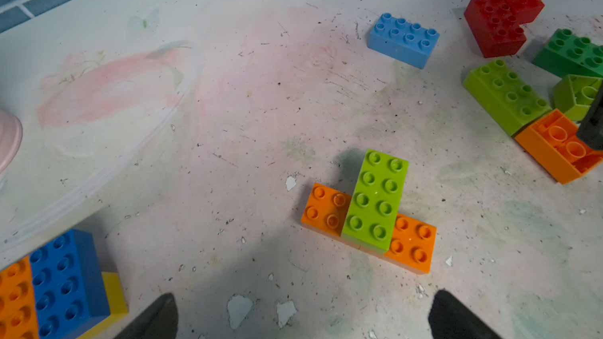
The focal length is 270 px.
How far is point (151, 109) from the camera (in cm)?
28.4
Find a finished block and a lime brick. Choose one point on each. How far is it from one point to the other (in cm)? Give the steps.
Finished block: at (399, 38), depth ≈ 27.0 cm
Lime brick: at (372, 213), depth ≈ 18.2 cm
Offset in the image plane ≈ 15.1 cm
Depth offset = 27.0 - 18.2 = 8.8 cm
Straight-line distance = √(offset in the image plane² + depth offset²) = √(15.1² + 8.8²) = 17.5 cm
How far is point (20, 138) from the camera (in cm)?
28.3
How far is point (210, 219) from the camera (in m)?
0.229
